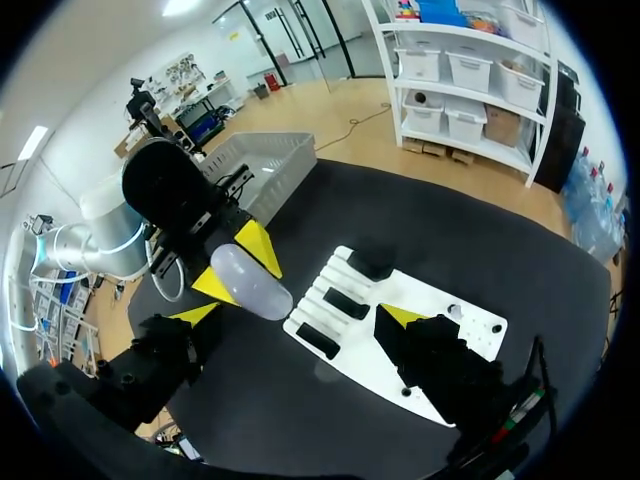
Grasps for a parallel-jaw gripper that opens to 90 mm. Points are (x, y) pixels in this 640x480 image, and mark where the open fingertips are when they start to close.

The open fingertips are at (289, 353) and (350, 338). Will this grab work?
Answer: No

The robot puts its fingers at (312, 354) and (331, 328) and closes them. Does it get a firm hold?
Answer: Yes

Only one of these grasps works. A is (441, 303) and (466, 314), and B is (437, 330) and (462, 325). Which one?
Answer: A

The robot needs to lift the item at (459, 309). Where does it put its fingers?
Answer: [[440, 314], [461, 309]]

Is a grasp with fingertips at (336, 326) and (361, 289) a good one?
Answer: Yes

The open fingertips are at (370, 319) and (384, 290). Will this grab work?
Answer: No

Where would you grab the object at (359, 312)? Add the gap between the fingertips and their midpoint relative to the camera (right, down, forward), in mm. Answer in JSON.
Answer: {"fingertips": [[339, 320], [356, 293]], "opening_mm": 43, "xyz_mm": [55, 98, 266]}

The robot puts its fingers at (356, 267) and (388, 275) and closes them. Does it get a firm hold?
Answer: No

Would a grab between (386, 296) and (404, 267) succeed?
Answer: No

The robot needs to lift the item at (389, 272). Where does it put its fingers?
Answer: [[360, 284], [379, 256]]

